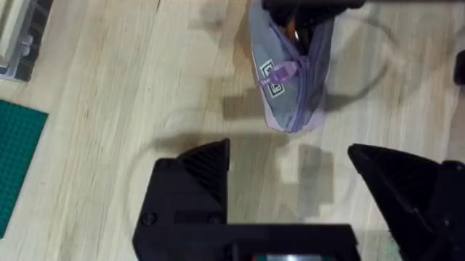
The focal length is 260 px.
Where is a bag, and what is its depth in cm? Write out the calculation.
Location: (291, 72)
Edge pixels: (254, 64), (327, 72)
Size in the image = sqrt((327 - 254)^2 + (72 - 64)^2) = 73 px
Real size ≈ 8.4 cm
Depth = focal length * real size / size in the image = 260 * 8.4 / 73 = 29.9 cm
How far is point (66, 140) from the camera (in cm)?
33.9
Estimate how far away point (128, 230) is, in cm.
32.9
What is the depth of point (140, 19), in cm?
35.8
